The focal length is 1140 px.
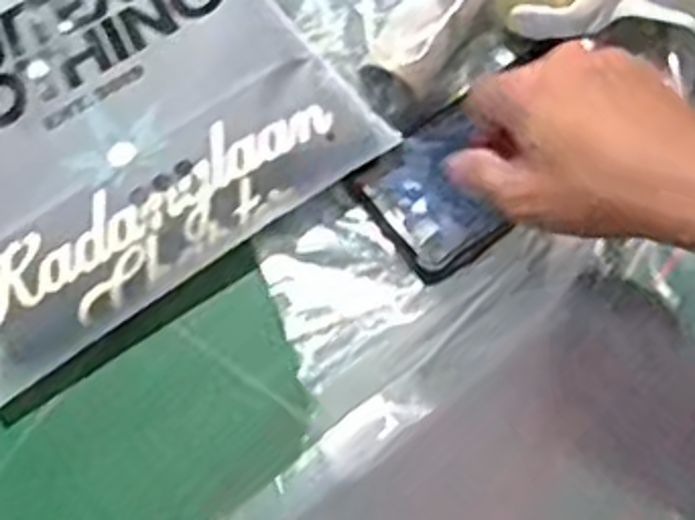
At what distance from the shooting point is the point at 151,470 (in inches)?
23.42

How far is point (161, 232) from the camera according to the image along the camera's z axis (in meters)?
0.598

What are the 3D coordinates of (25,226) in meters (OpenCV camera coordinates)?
(-0.166, -0.018, 0.601)

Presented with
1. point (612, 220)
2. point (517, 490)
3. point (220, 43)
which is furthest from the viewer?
point (220, 43)

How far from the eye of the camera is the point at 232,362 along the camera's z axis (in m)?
0.608

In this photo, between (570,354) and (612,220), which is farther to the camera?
(570,354)

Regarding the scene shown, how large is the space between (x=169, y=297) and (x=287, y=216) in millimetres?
80

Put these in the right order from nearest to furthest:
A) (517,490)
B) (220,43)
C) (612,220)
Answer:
(612,220) → (517,490) → (220,43)

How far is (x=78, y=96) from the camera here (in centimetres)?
63.7

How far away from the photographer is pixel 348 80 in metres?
0.637

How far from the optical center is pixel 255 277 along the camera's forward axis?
0.621 metres

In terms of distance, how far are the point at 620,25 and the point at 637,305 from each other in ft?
0.569

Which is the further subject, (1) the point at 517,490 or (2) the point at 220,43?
(2) the point at 220,43

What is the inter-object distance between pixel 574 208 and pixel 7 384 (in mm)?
301

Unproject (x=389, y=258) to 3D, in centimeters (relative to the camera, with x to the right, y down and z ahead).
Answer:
(2.3, -0.1, 61.9)

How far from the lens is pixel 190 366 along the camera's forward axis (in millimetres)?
612

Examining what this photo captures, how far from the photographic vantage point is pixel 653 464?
584mm

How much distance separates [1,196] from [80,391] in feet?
0.361

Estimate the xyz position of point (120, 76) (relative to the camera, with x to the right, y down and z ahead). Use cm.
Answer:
(-12.7, -10.3, 64.2)

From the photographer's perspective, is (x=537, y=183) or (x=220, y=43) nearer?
(x=537, y=183)

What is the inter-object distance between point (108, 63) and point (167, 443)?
0.214 m

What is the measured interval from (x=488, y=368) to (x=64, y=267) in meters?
0.223

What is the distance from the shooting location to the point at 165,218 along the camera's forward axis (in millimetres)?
600
